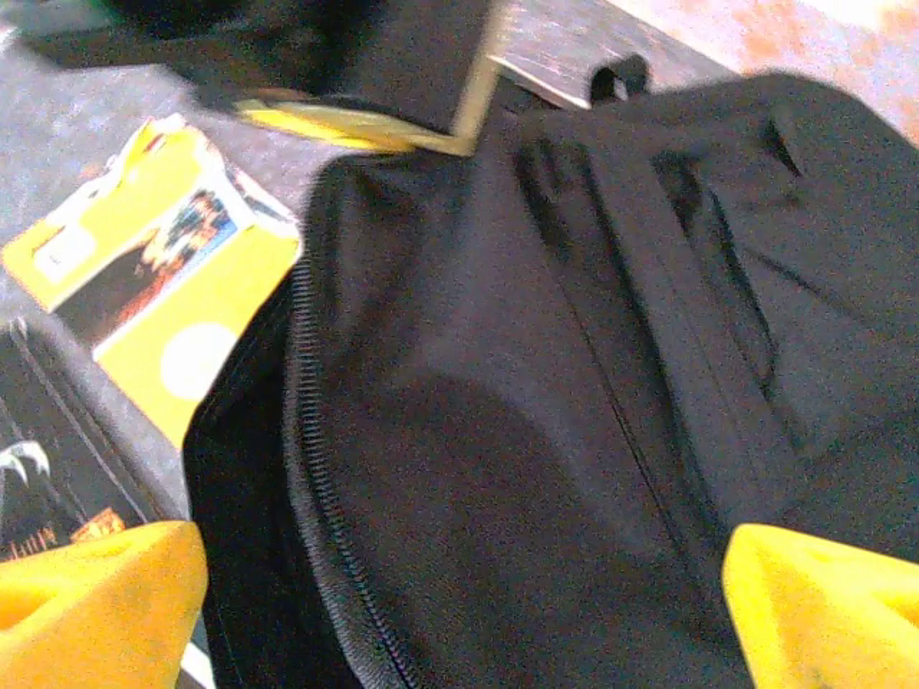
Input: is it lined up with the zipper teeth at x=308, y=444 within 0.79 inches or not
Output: nope
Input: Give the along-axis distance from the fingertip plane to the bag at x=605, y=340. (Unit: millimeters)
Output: about 159 millimeters
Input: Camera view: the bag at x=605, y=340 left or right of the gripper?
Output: right
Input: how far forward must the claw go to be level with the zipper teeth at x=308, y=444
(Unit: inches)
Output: about 1.8 inches
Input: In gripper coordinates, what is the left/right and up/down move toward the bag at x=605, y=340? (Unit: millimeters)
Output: 63 millimeters right, 39 millimeters down
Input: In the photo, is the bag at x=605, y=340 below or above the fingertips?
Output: above
